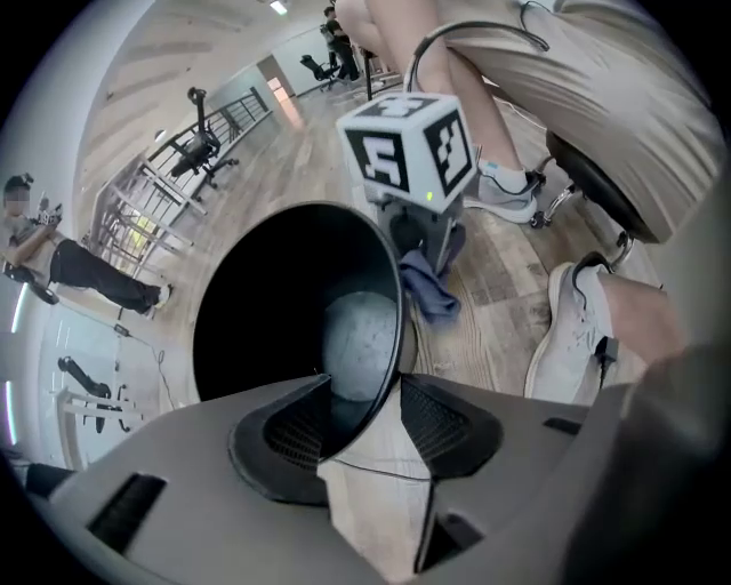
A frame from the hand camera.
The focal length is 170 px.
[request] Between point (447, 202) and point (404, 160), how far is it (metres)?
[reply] About 0.042 metres
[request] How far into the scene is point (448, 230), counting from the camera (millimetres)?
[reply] About 154 millimetres
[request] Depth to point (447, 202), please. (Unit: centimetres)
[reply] About 10.9 centimetres
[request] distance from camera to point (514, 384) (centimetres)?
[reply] About 22.4 centimetres
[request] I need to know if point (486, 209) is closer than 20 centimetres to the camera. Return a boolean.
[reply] False
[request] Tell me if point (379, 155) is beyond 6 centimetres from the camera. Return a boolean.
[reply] True
